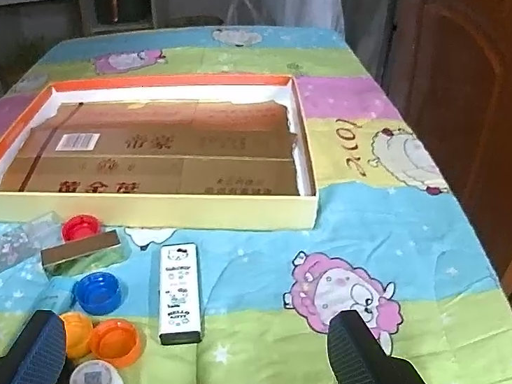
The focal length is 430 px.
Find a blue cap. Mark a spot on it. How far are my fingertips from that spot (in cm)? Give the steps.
Where the fingertips would meet: at (203, 320), depth ≈ 12.9 cm
Blue cap: at (96, 292), depth ≈ 28.6 cm
Ahead = object depth - fingertip depth = 28.6 - 12.9 = 15.7 cm
Right of the fingertips ≈ -7.1 cm
Down from the fingertips ≈ 2.5 cm
Distance = sqrt(ahead^2 + right^2 + down^2) = sqrt(15.7^2 + (-7.1)^2 + 2.5^2) = 17.4 cm
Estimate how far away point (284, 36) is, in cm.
70.9
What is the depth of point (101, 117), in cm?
47.7
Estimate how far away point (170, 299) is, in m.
0.27
